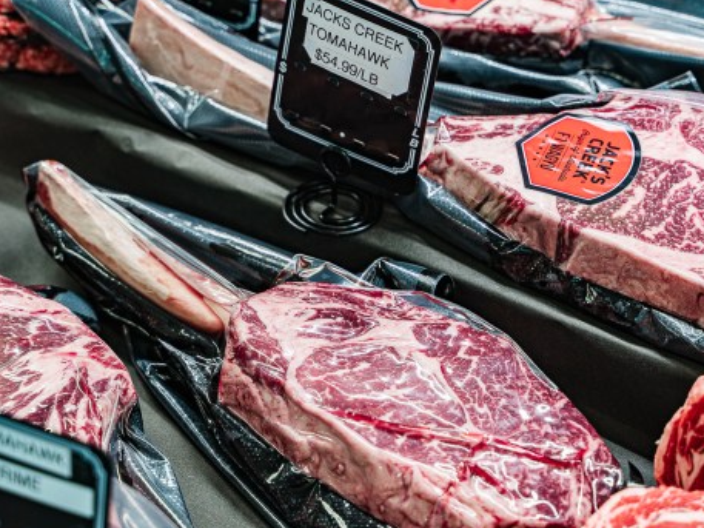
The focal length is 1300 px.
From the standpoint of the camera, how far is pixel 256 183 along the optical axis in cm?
258

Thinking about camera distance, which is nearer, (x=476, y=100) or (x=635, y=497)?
(x=635, y=497)

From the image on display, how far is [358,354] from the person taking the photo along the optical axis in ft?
6.78

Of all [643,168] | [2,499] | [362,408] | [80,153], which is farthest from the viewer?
[80,153]

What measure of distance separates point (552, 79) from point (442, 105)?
24 centimetres

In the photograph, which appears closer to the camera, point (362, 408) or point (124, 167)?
point (362, 408)

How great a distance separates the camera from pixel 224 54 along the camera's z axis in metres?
2.62

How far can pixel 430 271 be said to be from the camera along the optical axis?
2364mm

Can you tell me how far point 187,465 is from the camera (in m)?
2.21

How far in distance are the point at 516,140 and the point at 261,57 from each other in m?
0.59

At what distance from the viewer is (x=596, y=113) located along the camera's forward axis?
2.49 m

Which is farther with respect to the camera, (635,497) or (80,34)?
(80,34)

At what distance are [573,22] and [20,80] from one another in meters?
1.21

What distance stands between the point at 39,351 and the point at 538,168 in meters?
0.93

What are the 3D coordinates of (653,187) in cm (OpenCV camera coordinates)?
(54, -14, 232)

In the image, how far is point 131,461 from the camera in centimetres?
209

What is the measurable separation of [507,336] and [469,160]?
342 millimetres

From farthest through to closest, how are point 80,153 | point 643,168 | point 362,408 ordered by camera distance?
point 80,153
point 643,168
point 362,408

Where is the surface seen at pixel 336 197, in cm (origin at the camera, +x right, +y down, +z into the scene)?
(-3, -13, 252)

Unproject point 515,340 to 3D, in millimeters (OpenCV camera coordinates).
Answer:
(297, 140, 2362)

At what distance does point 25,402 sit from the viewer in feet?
6.59

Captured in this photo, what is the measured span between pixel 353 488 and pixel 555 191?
2.28 feet

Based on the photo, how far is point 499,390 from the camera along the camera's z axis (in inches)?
80.4
